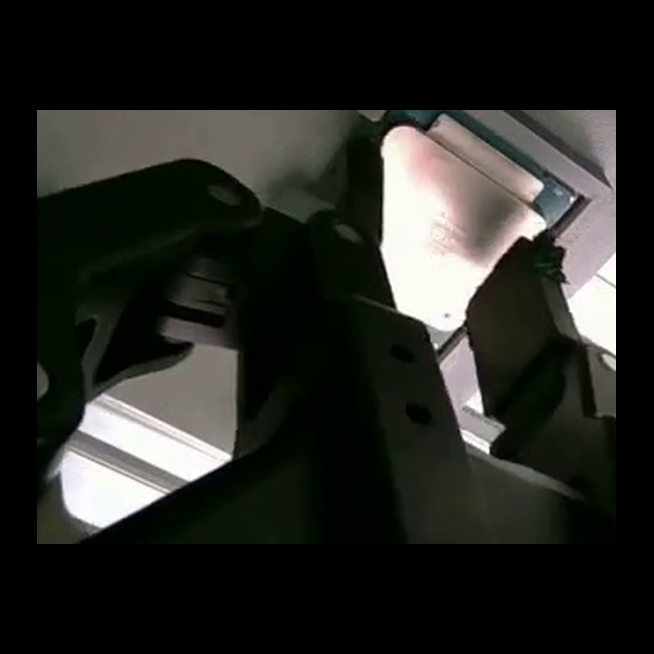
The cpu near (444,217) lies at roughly 160 millimeters from the camera.
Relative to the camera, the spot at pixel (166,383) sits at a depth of 216 millimeters.
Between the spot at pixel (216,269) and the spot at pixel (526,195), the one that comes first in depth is the spot at pixel (216,269).
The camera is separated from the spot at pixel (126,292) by 99 millimeters.
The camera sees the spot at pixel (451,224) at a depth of 161 millimeters.
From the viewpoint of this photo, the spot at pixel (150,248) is 97 millimeters away.
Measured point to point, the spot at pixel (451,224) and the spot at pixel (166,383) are 99 millimeters apart.
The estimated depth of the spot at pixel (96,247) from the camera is 92 millimeters.
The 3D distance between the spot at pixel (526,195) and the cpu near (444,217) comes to 19 millimeters.
